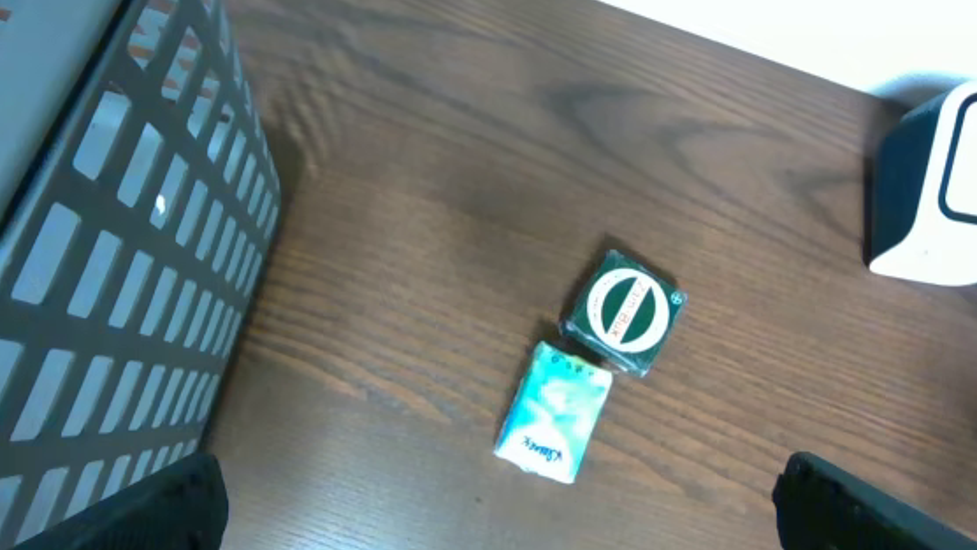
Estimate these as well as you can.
- What's the horizontal offset of the white barcode scanner from the tool tip in this view in inches? No need to be exact. Spell it out.
- right twelve inches
- After a 8 inches push forward along its pointing axis, is the end effector still shy of the white barcode scanner? (yes/no)
- yes
